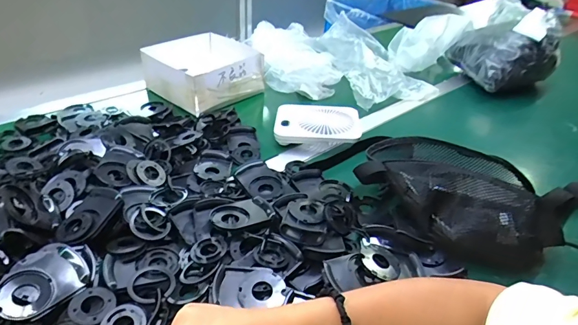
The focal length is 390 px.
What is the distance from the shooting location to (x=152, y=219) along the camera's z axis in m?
0.522

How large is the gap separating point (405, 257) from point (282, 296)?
0.584 feet

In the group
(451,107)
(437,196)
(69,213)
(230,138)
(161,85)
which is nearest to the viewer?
(69,213)

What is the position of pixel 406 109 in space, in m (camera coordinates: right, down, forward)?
(0.280, -0.126, 0.913)

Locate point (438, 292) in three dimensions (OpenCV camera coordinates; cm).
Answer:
(14.7, 12.8, 38.0)

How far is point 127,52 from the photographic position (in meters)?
1.696

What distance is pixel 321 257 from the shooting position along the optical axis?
48.2 cm

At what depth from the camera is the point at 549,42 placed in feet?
3.116

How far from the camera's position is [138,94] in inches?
36.10

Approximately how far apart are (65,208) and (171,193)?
0.139 metres

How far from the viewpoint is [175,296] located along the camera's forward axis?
0.437m

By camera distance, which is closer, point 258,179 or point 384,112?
point 258,179

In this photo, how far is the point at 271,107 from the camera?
1.005 metres

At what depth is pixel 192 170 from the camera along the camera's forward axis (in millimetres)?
626

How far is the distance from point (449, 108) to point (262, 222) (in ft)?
2.072

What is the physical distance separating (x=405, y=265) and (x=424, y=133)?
0.504 metres

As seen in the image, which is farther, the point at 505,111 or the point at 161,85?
the point at 505,111

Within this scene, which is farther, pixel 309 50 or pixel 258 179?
pixel 309 50

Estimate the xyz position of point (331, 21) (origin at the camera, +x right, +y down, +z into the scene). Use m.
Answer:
(0.226, -0.741, 2.022)

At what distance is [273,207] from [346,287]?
154mm

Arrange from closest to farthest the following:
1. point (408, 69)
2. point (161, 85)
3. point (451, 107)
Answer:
point (161, 85) → point (451, 107) → point (408, 69)

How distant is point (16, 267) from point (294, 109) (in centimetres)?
52.6

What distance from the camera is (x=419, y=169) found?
56.5 centimetres
